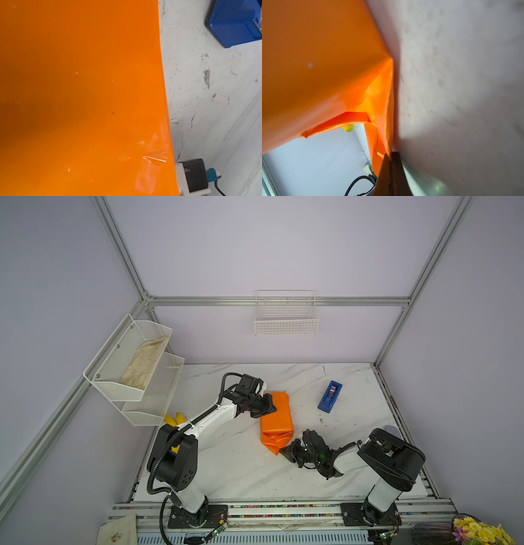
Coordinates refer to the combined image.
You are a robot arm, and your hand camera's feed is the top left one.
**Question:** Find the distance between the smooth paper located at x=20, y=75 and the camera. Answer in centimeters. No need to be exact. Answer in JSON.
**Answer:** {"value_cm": 13}

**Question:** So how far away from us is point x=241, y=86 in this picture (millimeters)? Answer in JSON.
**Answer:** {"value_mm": 378}

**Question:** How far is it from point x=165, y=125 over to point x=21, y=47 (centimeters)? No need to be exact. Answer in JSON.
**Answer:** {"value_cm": 11}

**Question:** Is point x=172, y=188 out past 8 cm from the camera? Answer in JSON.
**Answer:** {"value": true}

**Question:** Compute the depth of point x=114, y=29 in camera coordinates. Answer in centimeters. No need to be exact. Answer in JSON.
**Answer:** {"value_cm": 15}

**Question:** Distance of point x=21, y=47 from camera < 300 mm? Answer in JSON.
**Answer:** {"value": true}

